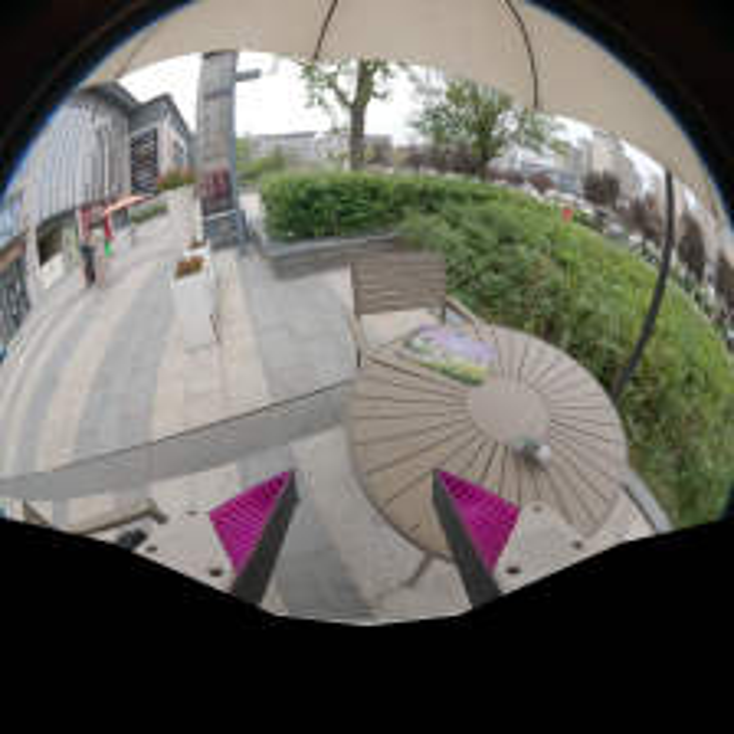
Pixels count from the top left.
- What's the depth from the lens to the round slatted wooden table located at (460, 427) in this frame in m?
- About 0.65 m
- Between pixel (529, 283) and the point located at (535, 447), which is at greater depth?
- Pixel (529, 283)
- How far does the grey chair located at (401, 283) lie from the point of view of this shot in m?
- About 1.40 m
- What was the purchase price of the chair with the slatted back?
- The photo cannot show this.
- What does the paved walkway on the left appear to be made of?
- The walkway appears to be made of stone or concrete paving slabs.
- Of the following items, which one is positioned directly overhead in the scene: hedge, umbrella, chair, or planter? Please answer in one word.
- Umbrella
